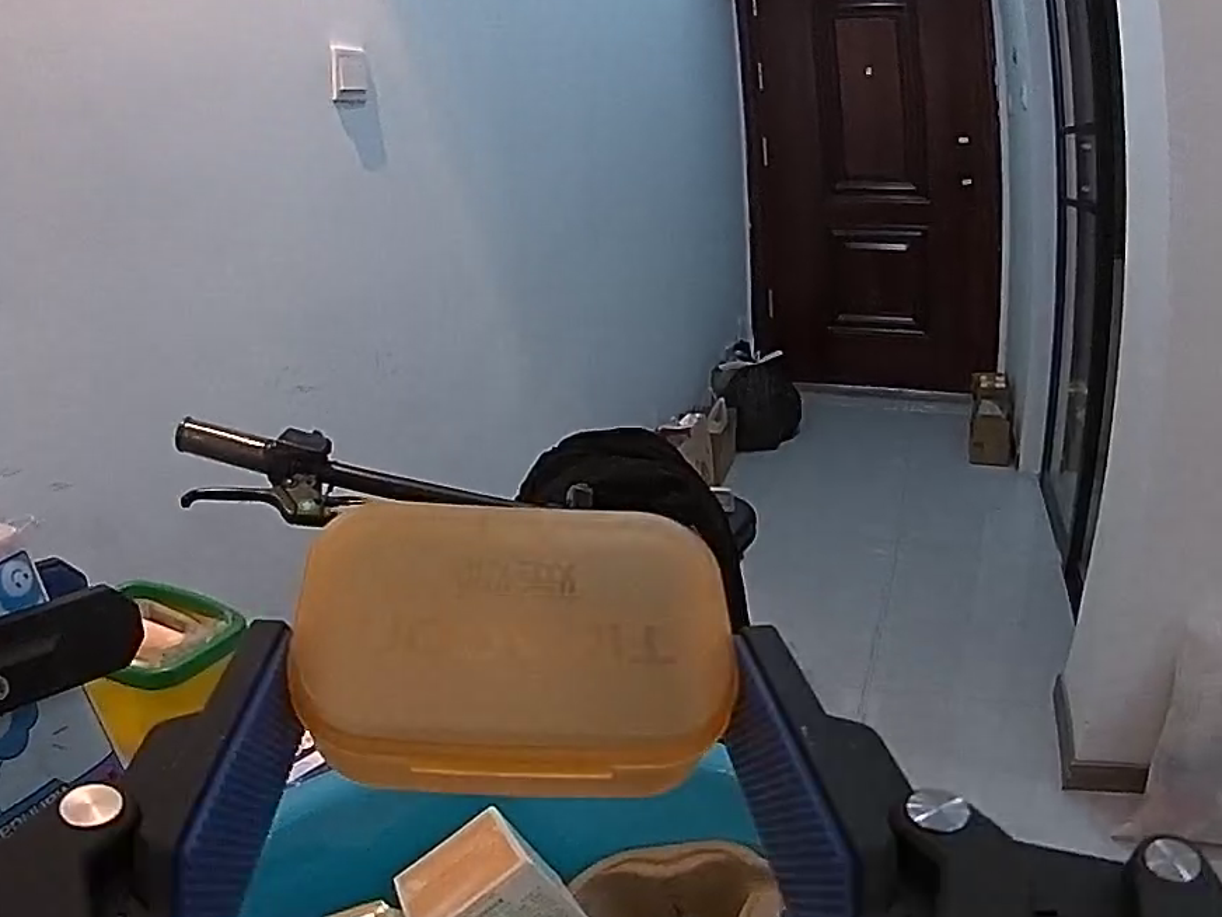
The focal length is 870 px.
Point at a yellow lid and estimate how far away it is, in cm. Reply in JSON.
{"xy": [464, 647], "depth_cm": 11.5}
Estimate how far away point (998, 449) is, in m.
2.865
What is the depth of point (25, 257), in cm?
83.2
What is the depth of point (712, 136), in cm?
325.5
